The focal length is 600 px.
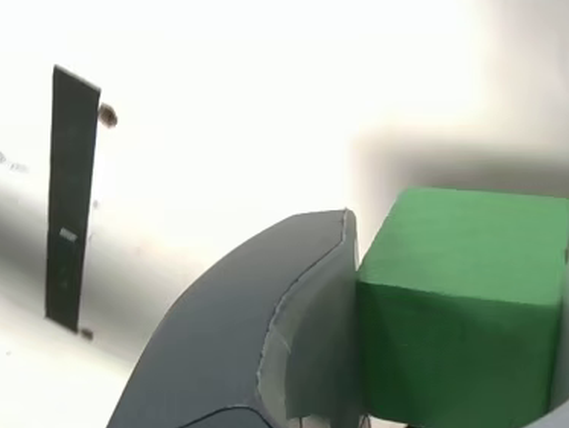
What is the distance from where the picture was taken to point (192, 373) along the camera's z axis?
81mm

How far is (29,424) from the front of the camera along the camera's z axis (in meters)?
0.40

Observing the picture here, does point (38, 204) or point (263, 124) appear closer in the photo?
point (263, 124)

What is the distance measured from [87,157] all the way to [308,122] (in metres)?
0.10

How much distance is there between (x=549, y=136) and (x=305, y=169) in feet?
0.28

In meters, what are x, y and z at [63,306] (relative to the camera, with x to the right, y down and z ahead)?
(-0.113, 0.048, 0.317)

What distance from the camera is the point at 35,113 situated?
253mm

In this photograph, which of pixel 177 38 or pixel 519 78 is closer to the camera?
pixel 519 78

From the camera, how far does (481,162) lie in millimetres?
188

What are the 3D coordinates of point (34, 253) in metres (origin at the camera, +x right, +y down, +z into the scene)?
(-0.120, 0.020, 0.302)

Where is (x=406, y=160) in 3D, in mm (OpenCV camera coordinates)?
(41, -18, 199)

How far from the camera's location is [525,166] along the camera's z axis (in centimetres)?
18.3

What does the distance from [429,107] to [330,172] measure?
1.72 inches

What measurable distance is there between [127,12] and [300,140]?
0.07 meters

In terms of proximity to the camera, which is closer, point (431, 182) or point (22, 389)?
point (431, 182)

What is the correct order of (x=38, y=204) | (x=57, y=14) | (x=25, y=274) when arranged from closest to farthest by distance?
1. (x=57, y=14)
2. (x=38, y=204)
3. (x=25, y=274)

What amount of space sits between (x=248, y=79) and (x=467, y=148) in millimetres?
77

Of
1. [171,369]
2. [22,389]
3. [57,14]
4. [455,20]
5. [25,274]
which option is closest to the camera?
[171,369]

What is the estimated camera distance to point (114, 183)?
25.6 centimetres

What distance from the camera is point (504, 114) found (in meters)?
0.18

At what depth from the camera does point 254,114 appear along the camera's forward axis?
21.3 centimetres

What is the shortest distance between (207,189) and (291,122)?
0.05 m

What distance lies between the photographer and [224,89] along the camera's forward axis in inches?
8.38
